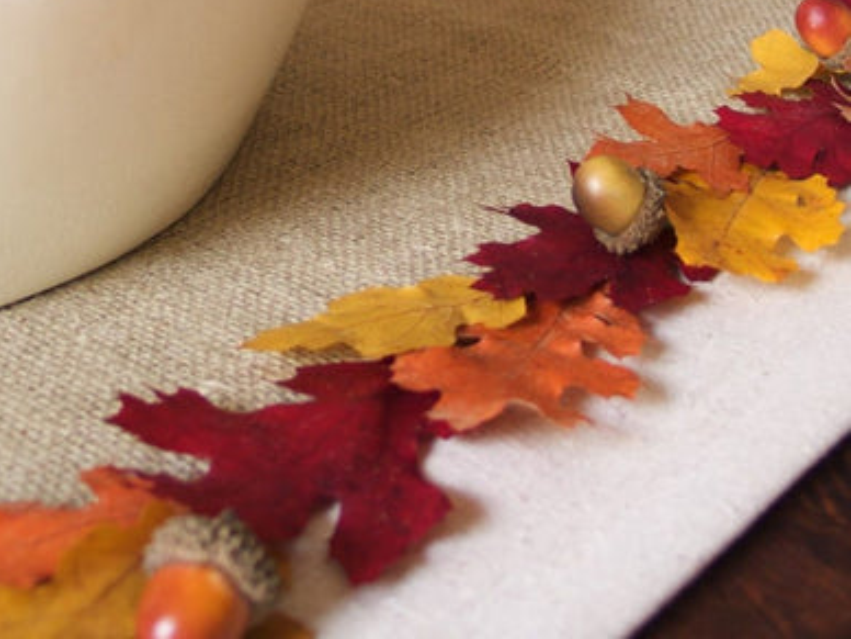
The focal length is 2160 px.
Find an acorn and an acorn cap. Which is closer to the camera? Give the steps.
Acorn: at (619, 203), depth ≈ 55.9 cm
Acorn cap: at (218, 552), depth ≈ 43.6 cm
Depths: 43.6 < 55.9
Closer to the camera: acorn cap
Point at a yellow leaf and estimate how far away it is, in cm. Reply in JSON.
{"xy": [395, 319], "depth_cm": 53.6}
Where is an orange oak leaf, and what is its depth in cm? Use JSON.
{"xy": [529, 363], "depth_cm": 51.9}
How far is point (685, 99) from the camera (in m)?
0.680
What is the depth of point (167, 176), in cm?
57.6
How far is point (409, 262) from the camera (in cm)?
57.8
